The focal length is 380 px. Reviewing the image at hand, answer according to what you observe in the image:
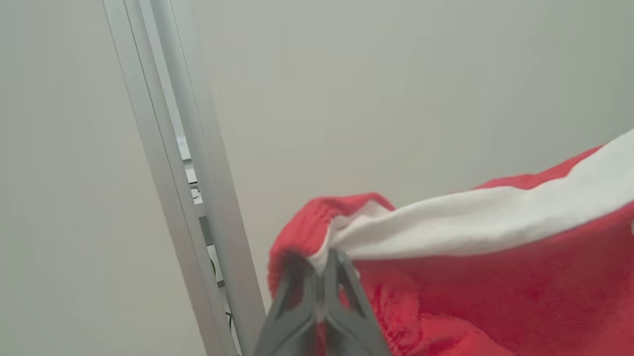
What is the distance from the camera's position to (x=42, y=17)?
0.338m

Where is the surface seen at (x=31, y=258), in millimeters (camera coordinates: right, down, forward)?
(-249, 70, 324)

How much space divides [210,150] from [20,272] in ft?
0.650

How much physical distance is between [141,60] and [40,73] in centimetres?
8.3

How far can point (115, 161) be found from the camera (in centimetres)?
36.4

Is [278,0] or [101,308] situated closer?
[101,308]

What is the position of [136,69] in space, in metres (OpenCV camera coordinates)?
(-0.169, -0.101, 0.373)

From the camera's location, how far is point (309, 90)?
0.437 m

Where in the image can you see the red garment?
(527, 325)

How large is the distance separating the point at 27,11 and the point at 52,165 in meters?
0.127

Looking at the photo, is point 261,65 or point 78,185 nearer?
point 78,185

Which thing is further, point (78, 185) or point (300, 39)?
point (300, 39)

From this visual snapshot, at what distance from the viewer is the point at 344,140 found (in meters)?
0.458

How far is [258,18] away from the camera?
41.2 centimetres

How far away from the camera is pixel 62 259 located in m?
0.336

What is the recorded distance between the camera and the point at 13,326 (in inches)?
11.89

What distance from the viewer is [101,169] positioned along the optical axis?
0.357 metres

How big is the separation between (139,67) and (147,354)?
28.1cm
